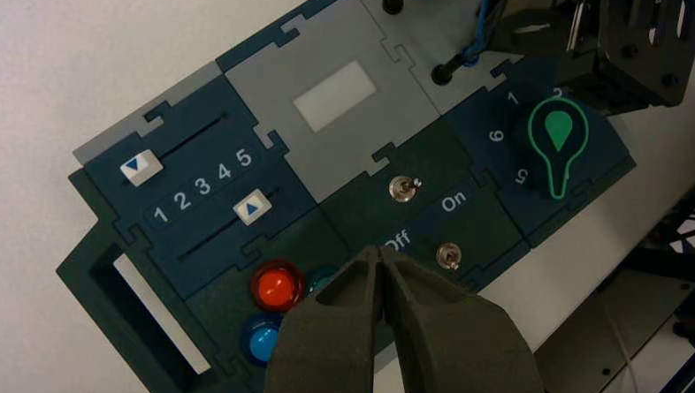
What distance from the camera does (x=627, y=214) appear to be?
35.3 centimetres

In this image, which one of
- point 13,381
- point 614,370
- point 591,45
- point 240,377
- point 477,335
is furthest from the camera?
point 614,370

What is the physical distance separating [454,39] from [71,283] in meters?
0.276

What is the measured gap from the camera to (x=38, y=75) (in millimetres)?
298

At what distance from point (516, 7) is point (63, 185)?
338 millimetres

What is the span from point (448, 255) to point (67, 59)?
1.067ft

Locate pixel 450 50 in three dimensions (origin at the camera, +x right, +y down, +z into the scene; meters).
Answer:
(0.067, -0.095, 0.246)

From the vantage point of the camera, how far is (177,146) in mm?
228

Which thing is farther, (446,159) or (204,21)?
(204,21)

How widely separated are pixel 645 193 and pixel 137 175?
42.4cm

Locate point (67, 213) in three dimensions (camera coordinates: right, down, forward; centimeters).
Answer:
(-21.9, 1.3, 30.1)

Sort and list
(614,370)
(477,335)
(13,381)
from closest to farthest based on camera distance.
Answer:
1. (477,335)
2. (13,381)
3. (614,370)

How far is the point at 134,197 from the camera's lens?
224mm

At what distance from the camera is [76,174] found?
0.222 m

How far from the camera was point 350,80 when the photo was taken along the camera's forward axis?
0.240 metres

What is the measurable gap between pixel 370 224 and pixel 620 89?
14.5 centimetres

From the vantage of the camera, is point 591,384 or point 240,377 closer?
point 240,377

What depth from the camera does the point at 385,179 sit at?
242 mm

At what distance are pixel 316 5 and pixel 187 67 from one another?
0.437 feet

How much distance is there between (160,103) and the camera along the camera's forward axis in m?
0.227

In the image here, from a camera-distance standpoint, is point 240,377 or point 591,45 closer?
point 591,45

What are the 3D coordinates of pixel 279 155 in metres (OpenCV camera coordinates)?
(-0.041, -0.025, 0.234)

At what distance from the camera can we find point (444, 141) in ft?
0.806
